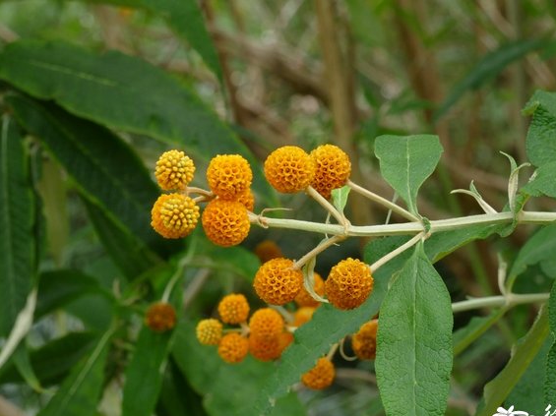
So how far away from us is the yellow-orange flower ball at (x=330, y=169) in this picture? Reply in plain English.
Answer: The camera is 17.3 inches from the yellow-orange flower ball at (x=330, y=169).
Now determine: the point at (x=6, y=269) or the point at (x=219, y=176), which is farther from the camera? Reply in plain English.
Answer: It's the point at (x=6, y=269).
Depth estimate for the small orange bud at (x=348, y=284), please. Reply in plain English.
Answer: It's roughly 16.8 inches from the lens.
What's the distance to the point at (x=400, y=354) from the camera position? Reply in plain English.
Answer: Around 16.7 inches.
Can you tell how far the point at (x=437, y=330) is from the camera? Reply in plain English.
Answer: That's 16.5 inches.
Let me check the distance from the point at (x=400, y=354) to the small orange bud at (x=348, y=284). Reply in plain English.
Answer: Close to 1.2 inches.
